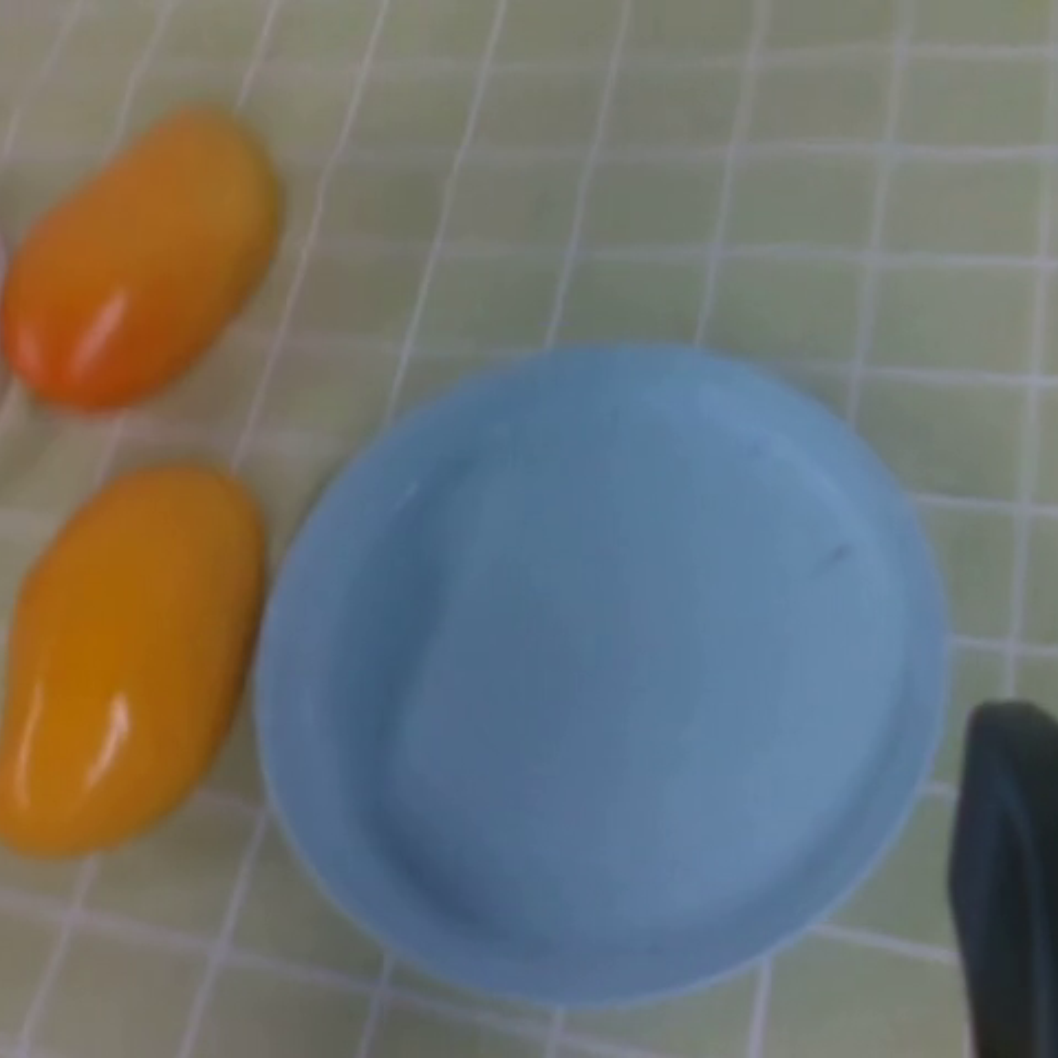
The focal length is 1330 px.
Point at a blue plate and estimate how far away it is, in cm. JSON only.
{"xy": [605, 664], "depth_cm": 38.5}
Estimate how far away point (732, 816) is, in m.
0.357
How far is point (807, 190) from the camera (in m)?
0.436
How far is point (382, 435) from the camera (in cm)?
40.8
